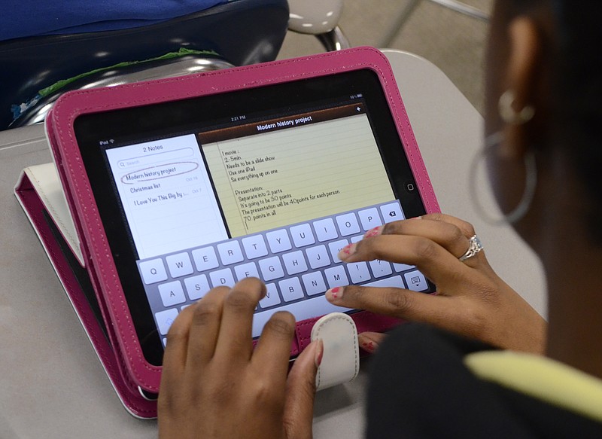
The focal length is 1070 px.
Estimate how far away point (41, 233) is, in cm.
75.0
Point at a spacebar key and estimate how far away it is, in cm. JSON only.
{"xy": [297, 312], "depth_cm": 71.5}
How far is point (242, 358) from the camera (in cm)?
64.6
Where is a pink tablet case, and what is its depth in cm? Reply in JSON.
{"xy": [175, 92], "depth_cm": 72.9}
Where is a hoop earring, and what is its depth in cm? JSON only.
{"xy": [525, 193], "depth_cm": 52.6}
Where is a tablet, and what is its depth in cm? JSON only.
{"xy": [249, 191], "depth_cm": 72.1}
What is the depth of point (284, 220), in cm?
72.6
